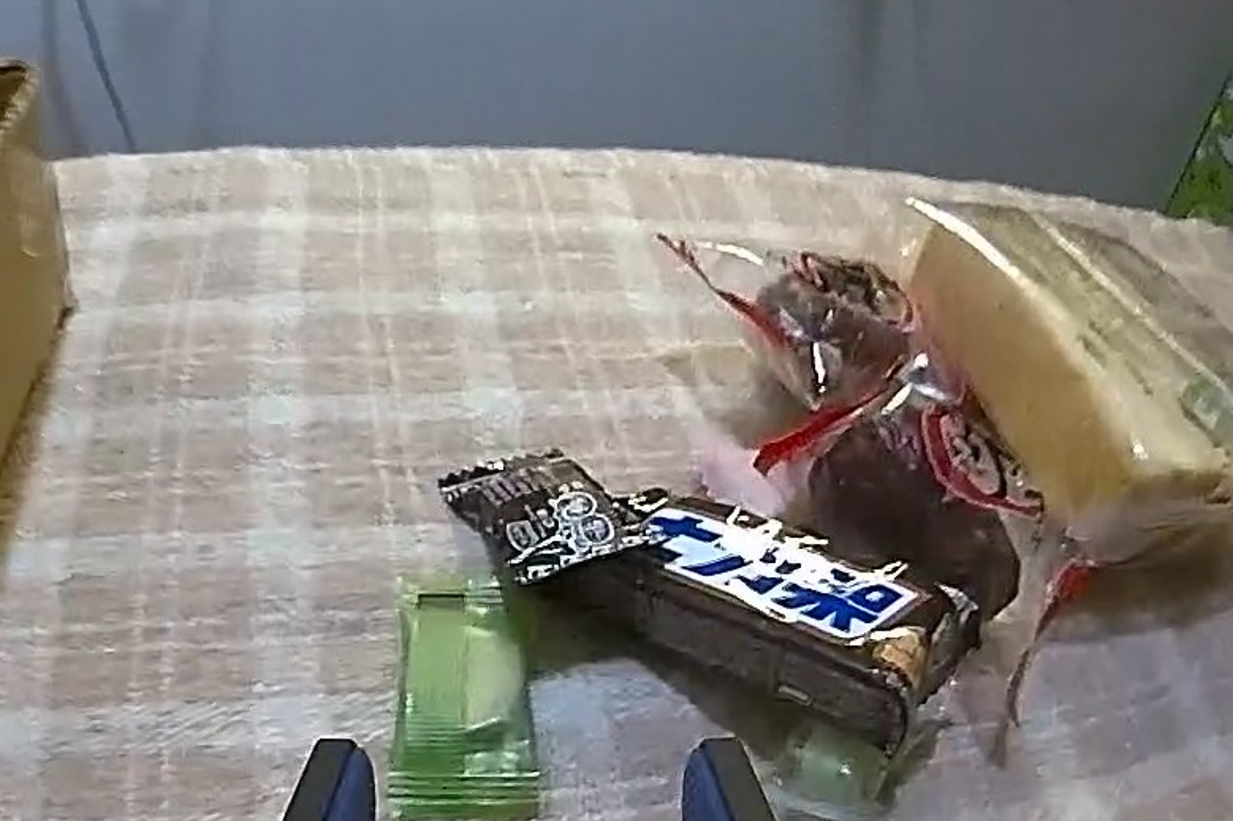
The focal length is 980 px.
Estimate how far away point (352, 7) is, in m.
0.568
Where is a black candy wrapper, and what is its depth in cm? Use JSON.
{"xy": [543, 516], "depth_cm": 16.8}
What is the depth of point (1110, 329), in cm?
19.2
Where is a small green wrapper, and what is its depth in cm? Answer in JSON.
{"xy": [464, 752], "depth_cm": 14.7}
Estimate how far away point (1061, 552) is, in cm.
17.8
